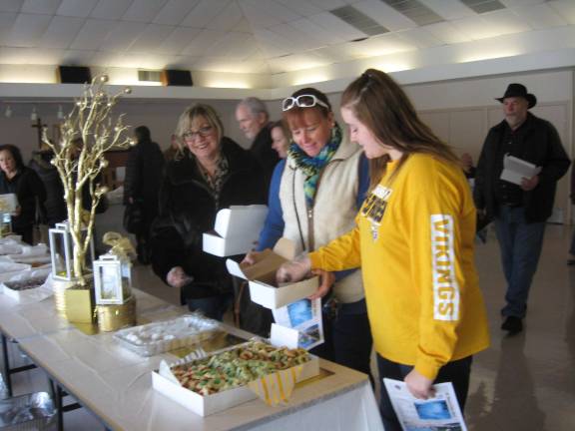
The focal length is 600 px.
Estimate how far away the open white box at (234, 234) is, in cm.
220.1
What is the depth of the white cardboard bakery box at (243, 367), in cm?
140.6
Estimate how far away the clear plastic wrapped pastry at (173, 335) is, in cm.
188.2
